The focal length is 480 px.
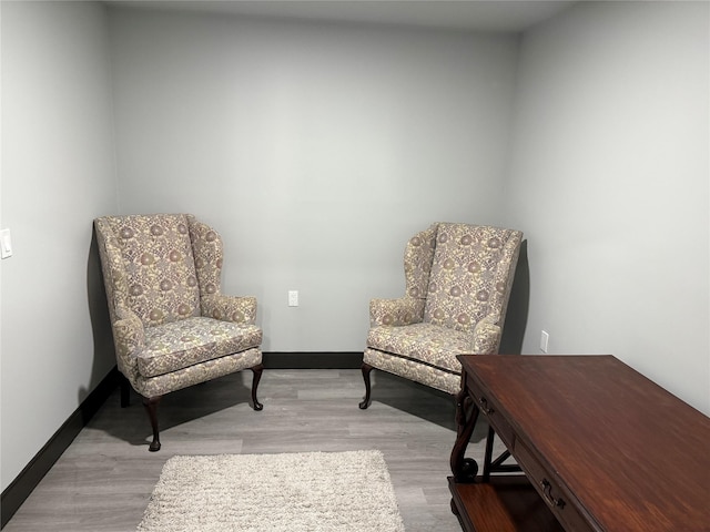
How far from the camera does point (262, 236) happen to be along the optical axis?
3297mm

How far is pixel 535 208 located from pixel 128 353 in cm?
242

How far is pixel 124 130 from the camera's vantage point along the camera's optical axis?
3088 millimetres

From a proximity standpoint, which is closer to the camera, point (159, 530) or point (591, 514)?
point (591, 514)

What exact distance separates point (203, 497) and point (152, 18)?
2747mm

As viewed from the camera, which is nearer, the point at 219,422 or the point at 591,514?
the point at 591,514

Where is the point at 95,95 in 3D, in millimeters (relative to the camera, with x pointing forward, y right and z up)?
(2816, -1513, 994)

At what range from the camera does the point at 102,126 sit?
9.55ft

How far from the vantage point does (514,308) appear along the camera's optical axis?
3.21 m

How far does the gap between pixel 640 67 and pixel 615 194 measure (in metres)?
0.53

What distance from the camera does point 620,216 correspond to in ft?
6.95

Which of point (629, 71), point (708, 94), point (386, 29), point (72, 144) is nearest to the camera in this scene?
point (708, 94)

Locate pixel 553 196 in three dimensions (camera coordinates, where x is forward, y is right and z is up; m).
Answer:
(2.73, 1.12, 0.39)

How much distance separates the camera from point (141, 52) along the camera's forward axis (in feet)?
9.89

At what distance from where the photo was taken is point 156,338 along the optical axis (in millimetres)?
2582

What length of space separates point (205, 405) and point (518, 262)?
84.8 inches

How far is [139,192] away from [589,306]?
109 inches

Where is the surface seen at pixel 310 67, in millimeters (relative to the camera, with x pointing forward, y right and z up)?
(3113, -290, 1286)

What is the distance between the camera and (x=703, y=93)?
1.69 meters

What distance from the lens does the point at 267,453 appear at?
2.44 metres

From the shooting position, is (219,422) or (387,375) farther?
(387,375)

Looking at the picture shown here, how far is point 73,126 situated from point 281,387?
6.35ft

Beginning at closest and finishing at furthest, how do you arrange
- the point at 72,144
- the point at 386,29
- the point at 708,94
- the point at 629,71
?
the point at 708,94
the point at 629,71
the point at 72,144
the point at 386,29
